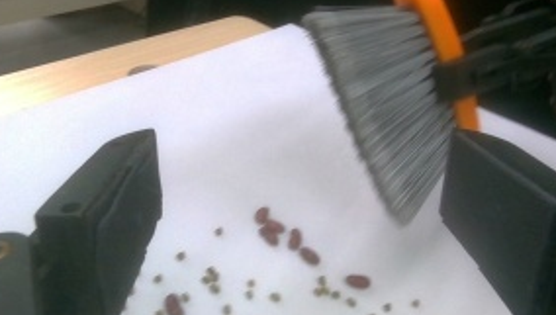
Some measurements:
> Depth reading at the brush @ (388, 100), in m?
0.221 metres
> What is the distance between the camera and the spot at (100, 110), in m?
0.382 metres
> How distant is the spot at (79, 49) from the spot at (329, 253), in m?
1.612 metres
